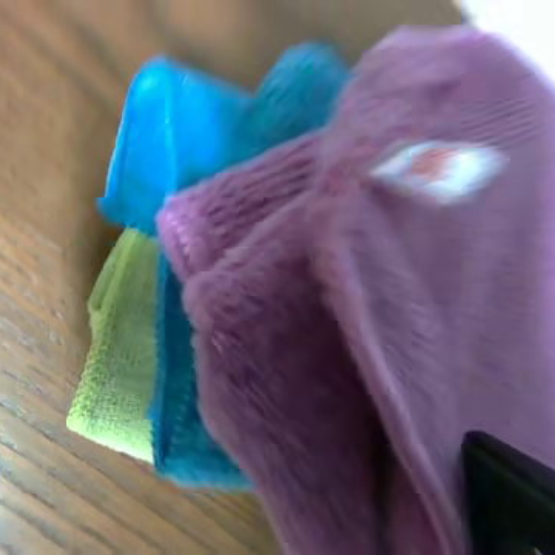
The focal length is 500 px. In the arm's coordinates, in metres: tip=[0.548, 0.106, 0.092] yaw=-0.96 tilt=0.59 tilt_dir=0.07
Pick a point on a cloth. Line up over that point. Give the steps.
Cloth: at (113, 398)
Spot straight below the gripper: (164, 410)
Offset right in the image: about -0.011 m
Offset up in the image: about -0.001 m
Image right, in the arm's axes = (cos(yaw), sin(yaw)) = (cos(-0.96), sin(-0.96)) = (0.574, -0.819)
Image up, in the arm's axes = (-sin(yaw), cos(yaw)) = (0.819, 0.574)
Move = offset right * image right + offset up * image up = -0.011 * (0.574, -0.819) + (-0.001) * (0.819, 0.574) = (-0.007, 0.008) m
Goal = tip + move = (0.548, 0.106) + (-0.007, 0.008) = (0.541, 0.114) m
Distance to move = sqrt((-0.007)^2 + 0.008^2) = 0.011 m
Lined up before moving (within 0.02 m)? 0.011 < 0.02, so yes
